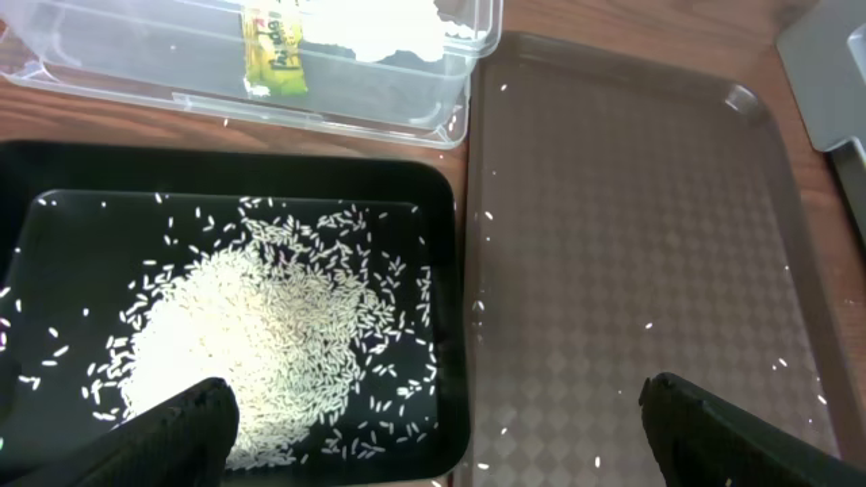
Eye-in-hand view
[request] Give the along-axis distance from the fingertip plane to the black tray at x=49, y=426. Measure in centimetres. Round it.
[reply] 9 cm
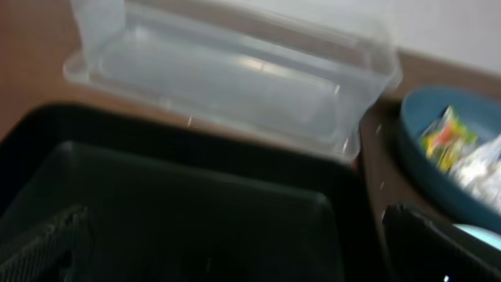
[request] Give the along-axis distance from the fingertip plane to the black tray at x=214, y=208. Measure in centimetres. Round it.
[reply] 12 cm
